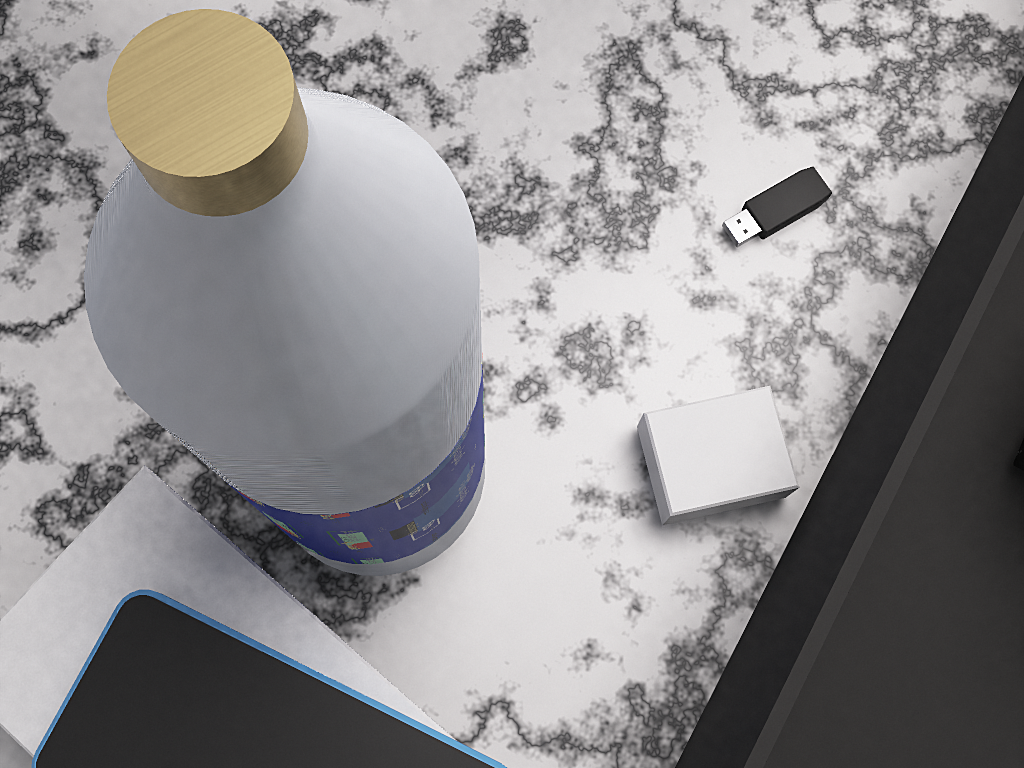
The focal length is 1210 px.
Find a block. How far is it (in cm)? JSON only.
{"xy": [716, 455], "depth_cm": 47.3}
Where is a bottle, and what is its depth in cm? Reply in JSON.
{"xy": [292, 294], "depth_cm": 22.7}
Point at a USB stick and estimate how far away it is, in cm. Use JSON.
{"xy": [778, 206], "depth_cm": 51.8}
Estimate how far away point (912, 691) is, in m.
0.472
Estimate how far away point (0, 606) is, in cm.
47.8
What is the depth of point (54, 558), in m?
0.484
